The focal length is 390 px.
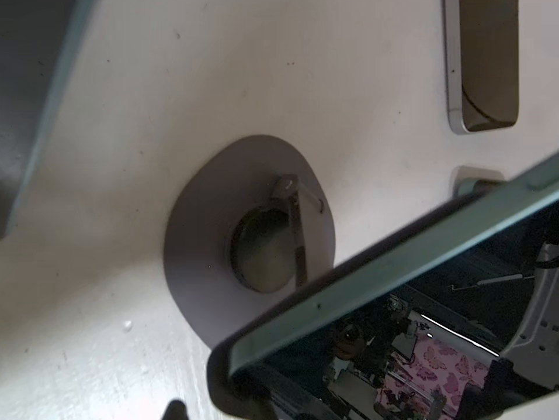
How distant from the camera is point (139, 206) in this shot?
0.426 feet

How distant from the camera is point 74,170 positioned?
116 mm

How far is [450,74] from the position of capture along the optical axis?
243mm

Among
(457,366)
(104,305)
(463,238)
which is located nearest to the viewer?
(463,238)

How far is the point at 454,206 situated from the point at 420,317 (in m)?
0.02

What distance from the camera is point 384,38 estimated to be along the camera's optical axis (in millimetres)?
209

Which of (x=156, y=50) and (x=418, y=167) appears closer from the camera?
(x=156, y=50)

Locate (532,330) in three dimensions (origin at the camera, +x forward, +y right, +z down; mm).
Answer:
(95, 54, 24)

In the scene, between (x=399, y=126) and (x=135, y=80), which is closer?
(x=135, y=80)

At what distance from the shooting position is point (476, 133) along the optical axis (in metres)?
0.27

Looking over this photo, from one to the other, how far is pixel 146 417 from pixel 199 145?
9.4 cm

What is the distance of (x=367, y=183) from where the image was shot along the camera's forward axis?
20.5 centimetres

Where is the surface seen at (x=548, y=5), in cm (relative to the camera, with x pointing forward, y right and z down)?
(32.9, 20.2, -14.6)

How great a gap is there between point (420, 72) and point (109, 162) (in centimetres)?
17.9

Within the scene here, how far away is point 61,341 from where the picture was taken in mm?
116

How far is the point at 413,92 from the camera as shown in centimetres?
22.6

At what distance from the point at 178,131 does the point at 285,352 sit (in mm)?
82

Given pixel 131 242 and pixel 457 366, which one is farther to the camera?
pixel 131 242

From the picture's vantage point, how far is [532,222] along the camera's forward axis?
7.6 cm

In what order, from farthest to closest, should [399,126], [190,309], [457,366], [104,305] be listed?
[399,126], [190,309], [104,305], [457,366]

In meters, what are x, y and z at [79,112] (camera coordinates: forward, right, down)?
(0.116, -0.064, -0.029)

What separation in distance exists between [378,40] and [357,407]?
16.2 centimetres

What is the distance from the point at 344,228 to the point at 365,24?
9.4cm
